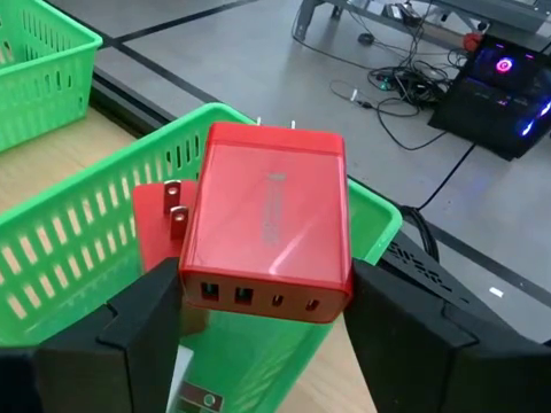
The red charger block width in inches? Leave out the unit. 1.8
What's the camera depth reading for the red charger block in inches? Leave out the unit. 4.3
